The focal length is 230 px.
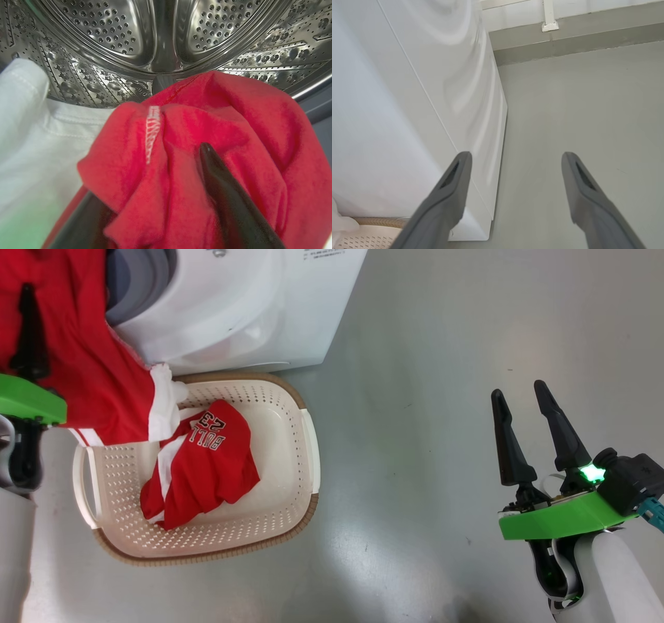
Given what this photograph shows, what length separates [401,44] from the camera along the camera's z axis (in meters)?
0.24

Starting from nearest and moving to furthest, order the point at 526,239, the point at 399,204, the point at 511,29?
the point at 399,204, the point at 526,239, the point at 511,29

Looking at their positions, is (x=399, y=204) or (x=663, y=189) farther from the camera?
(x=663, y=189)

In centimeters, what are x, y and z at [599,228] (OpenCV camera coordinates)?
(3.1, 3.2, 6.7)

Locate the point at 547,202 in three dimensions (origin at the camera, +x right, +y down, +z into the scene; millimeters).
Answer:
(110, 176, 493)

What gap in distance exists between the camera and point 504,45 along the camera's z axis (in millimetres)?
1055

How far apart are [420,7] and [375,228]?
362 mm

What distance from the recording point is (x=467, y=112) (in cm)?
40.6

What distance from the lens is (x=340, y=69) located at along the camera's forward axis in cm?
20.6

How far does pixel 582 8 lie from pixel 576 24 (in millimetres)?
140

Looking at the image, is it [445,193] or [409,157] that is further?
[409,157]

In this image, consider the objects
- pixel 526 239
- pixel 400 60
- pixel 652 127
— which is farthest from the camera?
pixel 652 127

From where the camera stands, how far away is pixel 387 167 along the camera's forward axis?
0.966 feet

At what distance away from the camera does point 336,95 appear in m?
0.23

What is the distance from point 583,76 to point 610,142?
360 millimetres

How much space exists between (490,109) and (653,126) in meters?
0.44

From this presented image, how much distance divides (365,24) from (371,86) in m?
0.05

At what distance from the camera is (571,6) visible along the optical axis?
112.8 cm

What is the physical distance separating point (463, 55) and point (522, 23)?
845 millimetres

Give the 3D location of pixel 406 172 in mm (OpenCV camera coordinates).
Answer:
(-120, 64, 299)

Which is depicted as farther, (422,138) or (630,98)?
(630,98)

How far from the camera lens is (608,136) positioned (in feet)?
1.96

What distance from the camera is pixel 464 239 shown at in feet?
1.42
